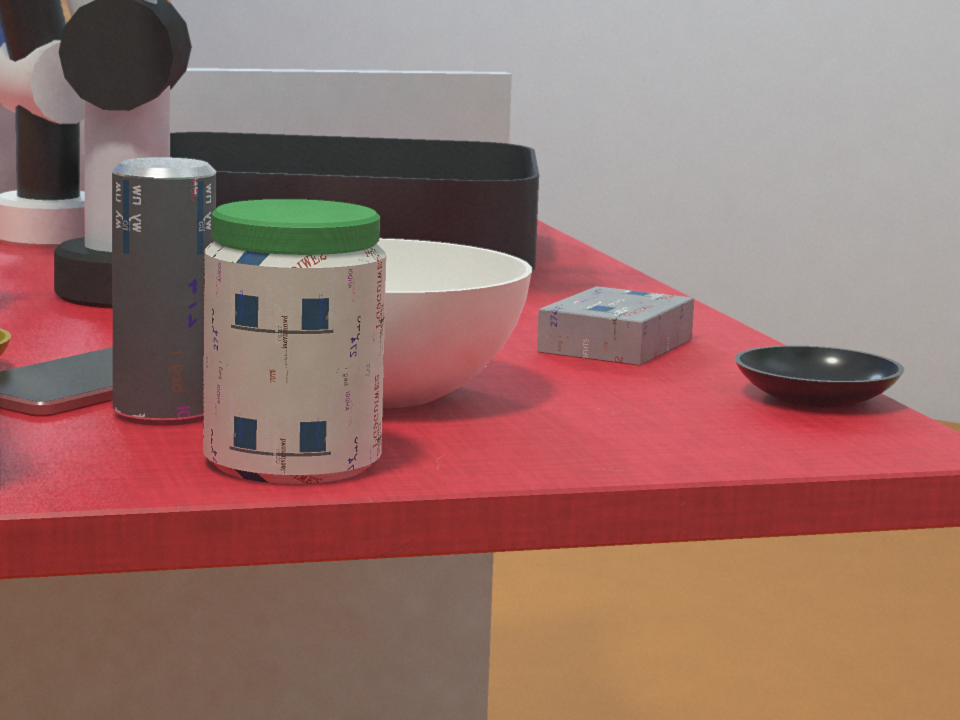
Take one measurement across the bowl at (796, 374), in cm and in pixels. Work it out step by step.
Real span ≈ 8.5 cm
Edges: (742, 372), (896, 380)
Span in pixels = sqrt((896 - 742)^2 + (380 - 372)^2) = 154 px
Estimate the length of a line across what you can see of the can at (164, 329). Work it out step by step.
Real span ≈ 13.7 cm
Edges: (164, 158), (164, 425)
Span in pixels = 425 - 158 = 267 px
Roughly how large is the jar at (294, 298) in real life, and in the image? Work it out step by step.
Real span ≈ 13.9 cm
Edges: (293, 483), (295, 199)
Span in pixels = sqrt((295 - 293)^2 + (483 - 199)^2) = 284 px
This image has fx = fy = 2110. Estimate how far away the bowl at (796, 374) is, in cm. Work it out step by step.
Depth = focal length * real span / span in pixels = 2110 * 8.5 / 154 = 116.5 cm
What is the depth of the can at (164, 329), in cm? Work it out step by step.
Depth = focal length * real span / span in pixels = 2110 * 13.7 / 267 = 108.3 cm
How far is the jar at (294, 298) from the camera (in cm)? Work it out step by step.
Depth = focal length * real span / span in pixels = 2110 * 13.9 / 284 = 103.3 cm
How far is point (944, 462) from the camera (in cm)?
107.5
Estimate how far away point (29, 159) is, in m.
1.61
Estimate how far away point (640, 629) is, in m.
2.71
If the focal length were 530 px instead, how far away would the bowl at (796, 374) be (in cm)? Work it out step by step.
Depth = focal length * real span / span in pixels = 530 * 8.5 / 154 = 29.3 cm
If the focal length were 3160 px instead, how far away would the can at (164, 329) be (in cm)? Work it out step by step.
Depth = focal length * real span / span in pixels = 3160 * 13.7 / 267 = 162.1 cm
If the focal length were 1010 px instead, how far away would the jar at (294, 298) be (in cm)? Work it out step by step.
Depth = focal length * real span / span in pixels = 1010 * 13.9 / 284 = 49.4 cm
